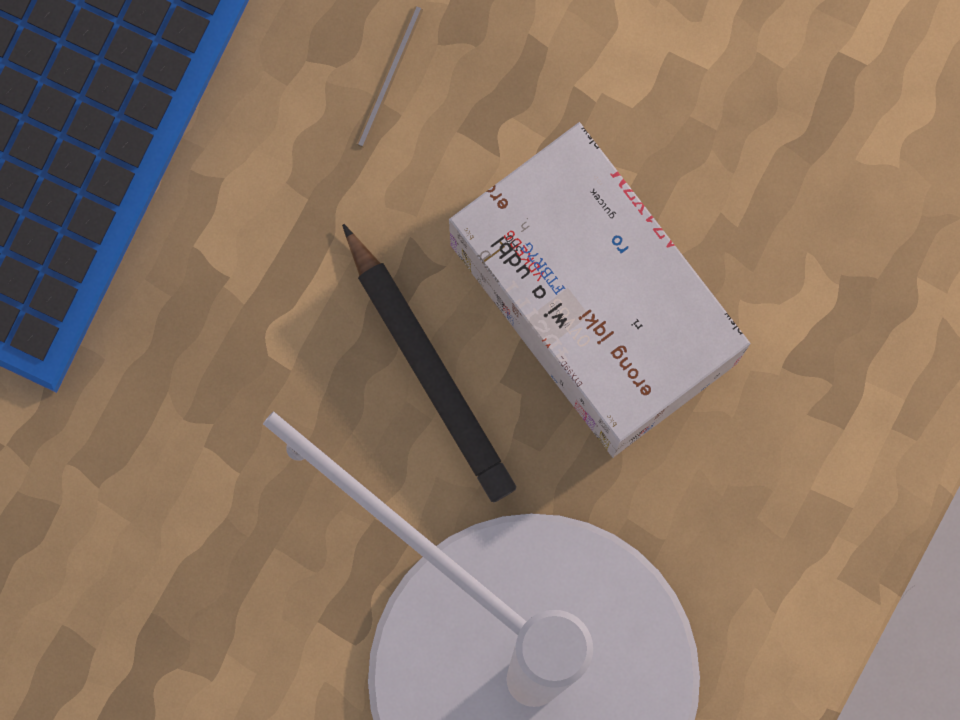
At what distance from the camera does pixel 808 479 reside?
144.3 cm

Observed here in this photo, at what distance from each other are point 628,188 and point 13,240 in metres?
0.274

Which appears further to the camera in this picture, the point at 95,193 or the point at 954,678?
the point at 954,678

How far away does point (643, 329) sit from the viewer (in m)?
1.376

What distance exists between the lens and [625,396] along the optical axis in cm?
137.3

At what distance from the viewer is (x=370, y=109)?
57.60 inches

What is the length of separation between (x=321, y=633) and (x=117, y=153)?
0.754 feet

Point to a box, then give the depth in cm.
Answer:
(596, 289), 137.8 cm

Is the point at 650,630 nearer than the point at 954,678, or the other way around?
the point at 650,630

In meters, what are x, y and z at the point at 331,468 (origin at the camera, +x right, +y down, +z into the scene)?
(-0.047, 0.034, 1.035)

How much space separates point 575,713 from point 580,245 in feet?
0.671

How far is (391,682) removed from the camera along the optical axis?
141.9 cm

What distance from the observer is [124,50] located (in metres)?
1.449

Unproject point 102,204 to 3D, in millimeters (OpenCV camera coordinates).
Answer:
(-167, -69, 1444)

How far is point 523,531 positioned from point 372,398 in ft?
0.297

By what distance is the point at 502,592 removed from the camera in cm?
142.3

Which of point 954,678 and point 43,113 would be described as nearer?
point 43,113

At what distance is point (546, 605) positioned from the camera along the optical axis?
4.667 feet
